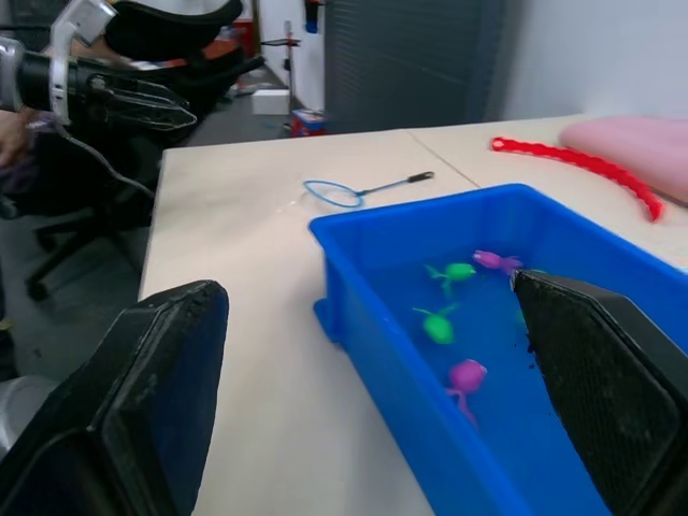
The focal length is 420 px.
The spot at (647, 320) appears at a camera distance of 0.067 m.
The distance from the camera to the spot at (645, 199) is 0.533 m.
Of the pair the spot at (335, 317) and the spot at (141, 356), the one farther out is the spot at (335, 317).
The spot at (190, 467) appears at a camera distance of 0.069 m.
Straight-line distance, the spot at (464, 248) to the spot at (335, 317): 0.128 m.
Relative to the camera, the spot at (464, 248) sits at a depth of 0.349 m.
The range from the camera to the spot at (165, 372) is 0.061 m.
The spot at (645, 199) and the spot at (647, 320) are 0.581 m apart.
